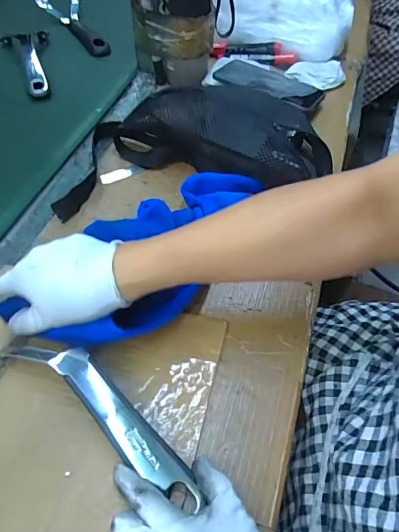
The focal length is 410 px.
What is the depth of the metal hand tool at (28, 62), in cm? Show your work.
Edges: (36, 32), (36, 99)
Real span parallel to the image plane ~ 11.6 cm
Span in pixels = 99 - 32 = 67 px
Distance = focal length * real span / span in pixels = 410 * 11.6 / 67 = 71.0 cm
